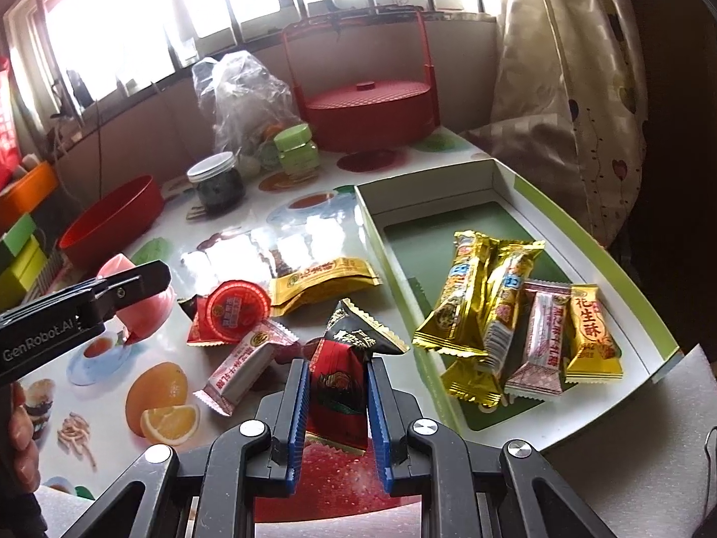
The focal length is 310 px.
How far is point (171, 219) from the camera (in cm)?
41.8
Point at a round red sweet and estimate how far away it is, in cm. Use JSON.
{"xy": [237, 304], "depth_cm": 20.5}
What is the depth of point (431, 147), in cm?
39.6
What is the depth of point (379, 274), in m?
0.235
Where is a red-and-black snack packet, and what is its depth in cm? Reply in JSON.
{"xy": [339, 421], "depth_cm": 10.9}
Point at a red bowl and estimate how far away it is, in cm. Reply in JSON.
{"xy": [113, 222], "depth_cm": 37.0}
